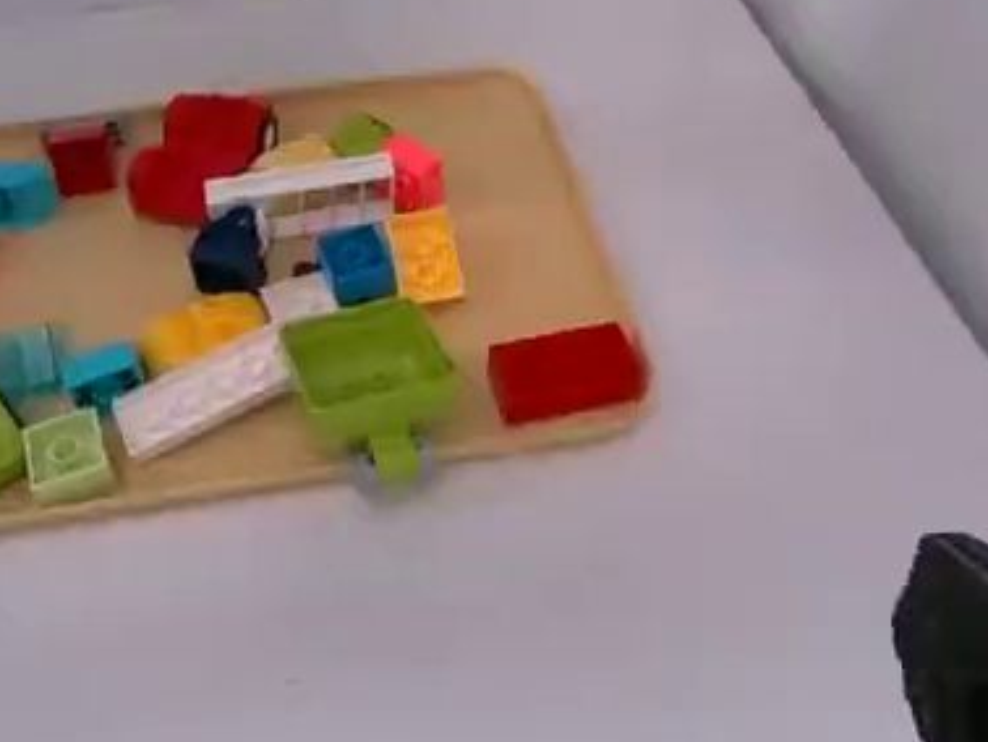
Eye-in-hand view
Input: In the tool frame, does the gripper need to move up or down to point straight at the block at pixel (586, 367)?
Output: down
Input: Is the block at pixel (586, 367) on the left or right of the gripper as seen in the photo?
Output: right
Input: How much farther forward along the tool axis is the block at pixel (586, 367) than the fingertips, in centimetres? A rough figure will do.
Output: 32 centimetres
